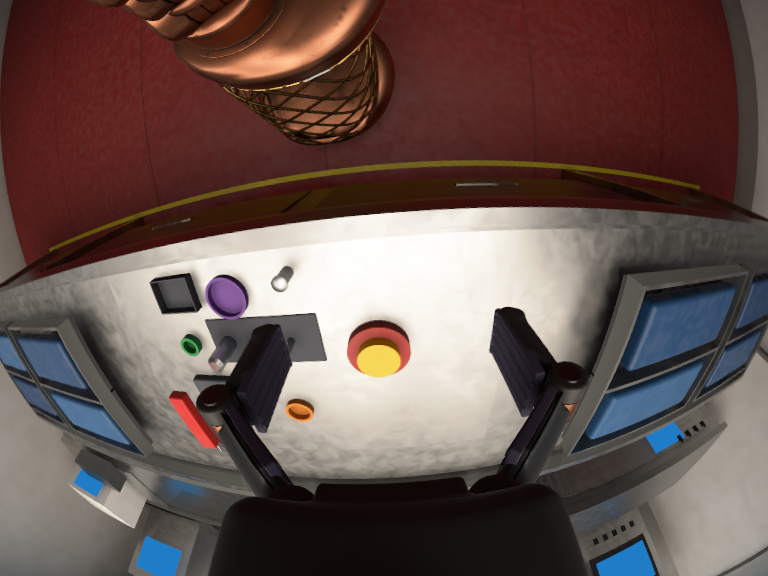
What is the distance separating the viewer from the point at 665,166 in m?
1.18

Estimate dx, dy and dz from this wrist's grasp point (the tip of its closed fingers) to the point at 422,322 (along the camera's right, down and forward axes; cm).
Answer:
(7.8, 4.8, 47.8)

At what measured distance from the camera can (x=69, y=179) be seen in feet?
3.73

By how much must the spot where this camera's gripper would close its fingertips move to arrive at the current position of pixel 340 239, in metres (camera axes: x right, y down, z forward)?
(-0.075, -0.104, 0.359)

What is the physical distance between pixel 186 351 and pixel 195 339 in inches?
1.99

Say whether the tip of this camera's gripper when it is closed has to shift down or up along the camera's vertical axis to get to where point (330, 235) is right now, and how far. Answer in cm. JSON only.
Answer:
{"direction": "up", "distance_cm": 10.3}

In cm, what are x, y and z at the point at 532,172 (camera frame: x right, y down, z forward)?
(72.8, -56.6, 126.7)

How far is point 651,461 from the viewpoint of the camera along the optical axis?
1222mm

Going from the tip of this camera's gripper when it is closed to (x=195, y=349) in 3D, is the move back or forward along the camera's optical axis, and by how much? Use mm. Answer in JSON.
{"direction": "forward", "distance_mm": 513}

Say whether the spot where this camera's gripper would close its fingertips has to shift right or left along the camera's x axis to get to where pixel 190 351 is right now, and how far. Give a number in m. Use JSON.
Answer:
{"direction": "left", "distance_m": 0.491}

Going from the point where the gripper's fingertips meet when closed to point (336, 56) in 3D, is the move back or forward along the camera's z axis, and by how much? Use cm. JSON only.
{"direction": "forward", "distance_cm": 20.1}

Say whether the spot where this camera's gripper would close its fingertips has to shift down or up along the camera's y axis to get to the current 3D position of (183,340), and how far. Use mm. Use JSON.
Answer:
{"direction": "down", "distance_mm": 106}

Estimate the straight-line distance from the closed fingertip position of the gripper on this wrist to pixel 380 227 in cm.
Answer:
33.0

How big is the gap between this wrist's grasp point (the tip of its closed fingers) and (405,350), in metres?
0.49

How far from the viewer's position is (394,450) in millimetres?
904

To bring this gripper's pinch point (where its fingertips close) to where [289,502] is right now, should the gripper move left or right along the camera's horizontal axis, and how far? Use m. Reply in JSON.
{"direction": "left", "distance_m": 0.021}

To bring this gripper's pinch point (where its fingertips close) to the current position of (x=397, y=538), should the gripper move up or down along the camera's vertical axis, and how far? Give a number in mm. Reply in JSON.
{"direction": "down", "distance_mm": 20}

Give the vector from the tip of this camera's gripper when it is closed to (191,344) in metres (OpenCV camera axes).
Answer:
(-0.491, 0.120, 0.507)

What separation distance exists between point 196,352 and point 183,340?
0.04 metres
